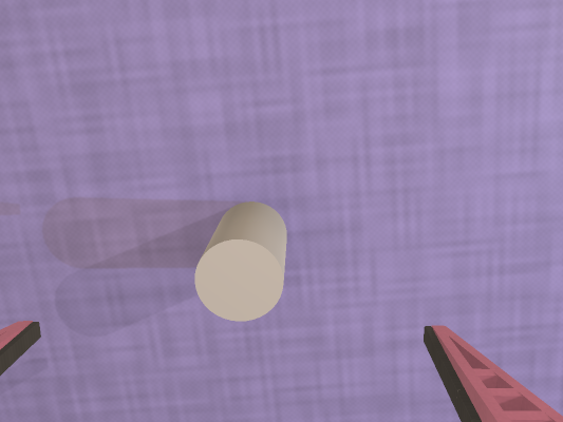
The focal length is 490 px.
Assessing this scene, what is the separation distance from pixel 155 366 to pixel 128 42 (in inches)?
6.26

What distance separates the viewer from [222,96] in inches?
8.55

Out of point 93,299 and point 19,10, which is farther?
point 93,299

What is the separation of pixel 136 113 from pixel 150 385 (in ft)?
0.460

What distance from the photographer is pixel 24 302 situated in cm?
24.9

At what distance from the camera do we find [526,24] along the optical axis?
204 mm

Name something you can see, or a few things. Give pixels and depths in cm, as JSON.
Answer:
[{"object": "cylinder", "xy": [243, 263], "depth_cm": 18.2}]

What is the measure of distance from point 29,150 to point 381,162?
0.161 metres

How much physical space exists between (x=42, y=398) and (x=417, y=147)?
23.0 cm

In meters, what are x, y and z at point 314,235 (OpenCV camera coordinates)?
(0.016, 0.012, 0.234)

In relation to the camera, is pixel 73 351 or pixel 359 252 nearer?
pixel 359 252

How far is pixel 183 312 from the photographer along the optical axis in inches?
9.74

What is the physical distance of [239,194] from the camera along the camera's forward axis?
0.753 ft

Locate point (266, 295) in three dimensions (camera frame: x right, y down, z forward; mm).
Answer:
(-5, 32, 185)

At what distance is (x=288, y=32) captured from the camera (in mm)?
209

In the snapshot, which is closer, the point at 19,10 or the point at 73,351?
the point at 19,10

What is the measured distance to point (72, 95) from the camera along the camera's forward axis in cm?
21.9

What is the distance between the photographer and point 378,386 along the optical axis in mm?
256
